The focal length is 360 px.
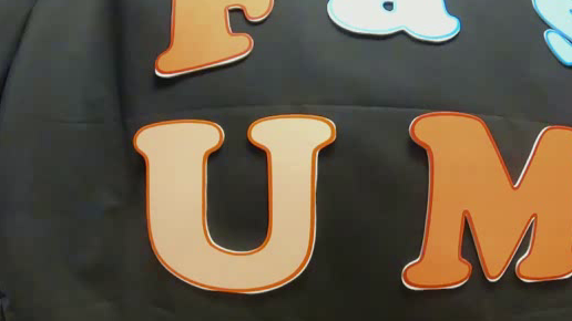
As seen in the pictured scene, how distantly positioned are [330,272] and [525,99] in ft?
1.551

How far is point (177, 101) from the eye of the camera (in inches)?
19.97

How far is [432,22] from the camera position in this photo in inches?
21.61

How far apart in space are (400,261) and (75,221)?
476 mm

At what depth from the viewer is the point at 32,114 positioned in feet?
1.387

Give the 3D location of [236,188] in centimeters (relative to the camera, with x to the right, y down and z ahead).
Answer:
(-6.8, 4.3, 48.3)

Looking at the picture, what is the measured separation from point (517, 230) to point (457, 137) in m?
0.200

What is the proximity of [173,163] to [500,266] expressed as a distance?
21.14 inches

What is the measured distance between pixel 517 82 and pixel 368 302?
498 mm

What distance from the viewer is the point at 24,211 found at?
38.6 cm

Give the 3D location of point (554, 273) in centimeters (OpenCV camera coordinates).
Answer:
(47.8, 20.4, 46.4)

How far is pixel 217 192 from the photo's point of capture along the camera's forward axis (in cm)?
48.3

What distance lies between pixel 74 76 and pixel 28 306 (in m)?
0.390

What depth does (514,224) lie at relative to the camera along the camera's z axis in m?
0.475

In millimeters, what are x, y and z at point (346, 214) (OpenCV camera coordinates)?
(84, 84, 482)

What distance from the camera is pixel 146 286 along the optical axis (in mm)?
471

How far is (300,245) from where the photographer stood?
472 mm

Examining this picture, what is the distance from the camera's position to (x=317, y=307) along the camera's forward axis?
474 millimetres
